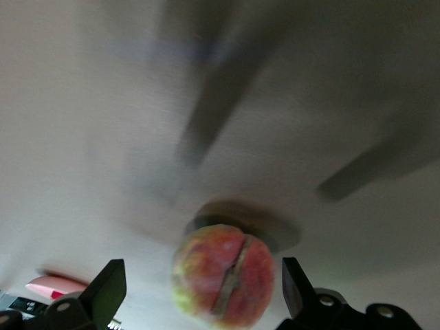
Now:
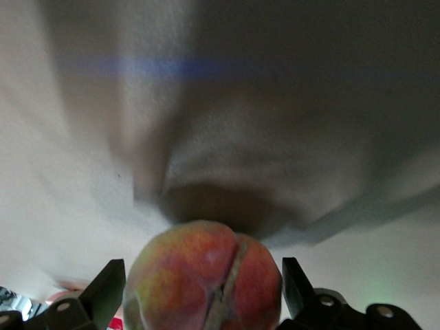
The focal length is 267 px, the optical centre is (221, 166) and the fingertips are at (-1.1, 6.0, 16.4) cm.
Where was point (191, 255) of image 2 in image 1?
[213, 244]
